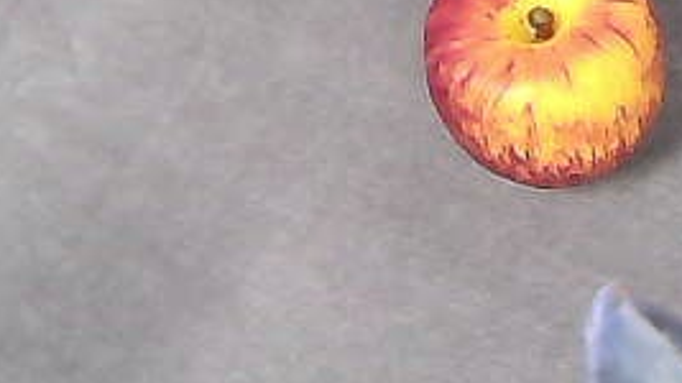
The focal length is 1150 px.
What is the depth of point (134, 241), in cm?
42.6
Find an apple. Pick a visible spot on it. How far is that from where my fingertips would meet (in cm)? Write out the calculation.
Where the fingertips would meet: at (203, 320), depth: about 13.4 cm
Apple: at (545, 49), depth: about 32.8 cm
Forward = object depth - fingertip depth = 32.8 - 13.4 = 19.4 cm
Right of the fingertips: about 9.7 cm
Down from the fingertips: about -4.0 cm
Distance = sqrt(forward^2 + right^2 + down^2) = sqrt(19.4^2 + 9.7^2 + (-4.0)^2) = 22.1 cm
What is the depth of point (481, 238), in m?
0.377
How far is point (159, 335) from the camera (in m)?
0.406
